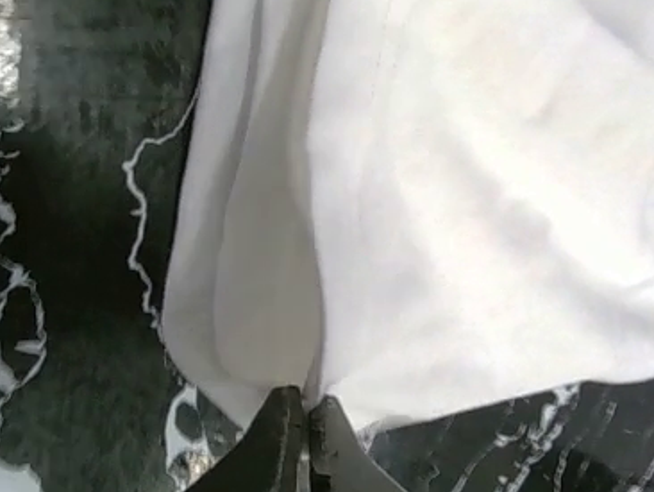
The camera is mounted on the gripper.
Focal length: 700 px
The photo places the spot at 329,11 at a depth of 145 mm.
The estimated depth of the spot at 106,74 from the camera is 128 mm.
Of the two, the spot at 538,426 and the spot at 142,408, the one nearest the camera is the spot at 142,408.
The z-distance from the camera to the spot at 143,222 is 143 mm.
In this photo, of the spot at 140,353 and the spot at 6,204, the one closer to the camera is the spot at 6,204.
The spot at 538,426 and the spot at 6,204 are 228 mm apart.
